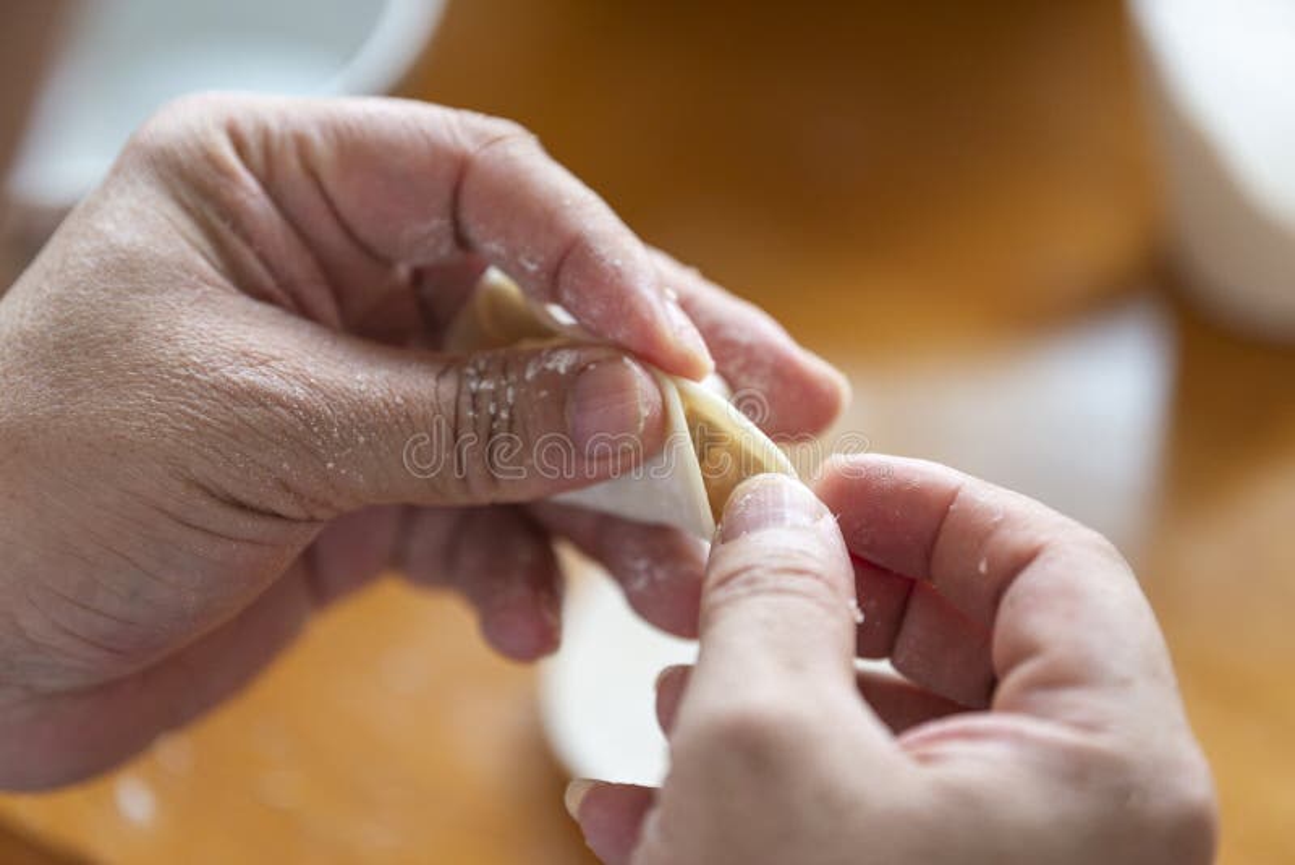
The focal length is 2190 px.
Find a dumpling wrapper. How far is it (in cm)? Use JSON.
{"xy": [685, 407], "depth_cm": 31.1}
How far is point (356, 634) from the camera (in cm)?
40.7
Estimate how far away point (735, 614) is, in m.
0.260
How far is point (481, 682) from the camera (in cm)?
39.9
